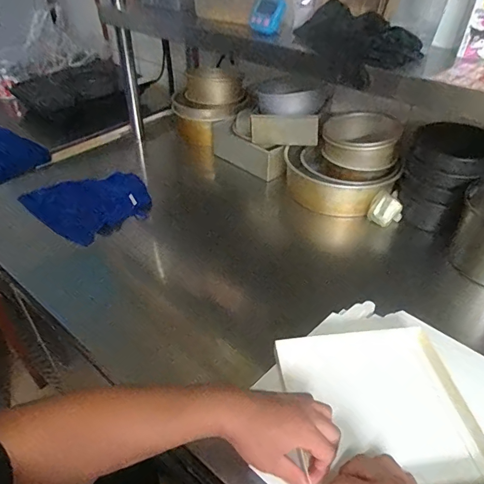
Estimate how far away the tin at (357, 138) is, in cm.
89.6
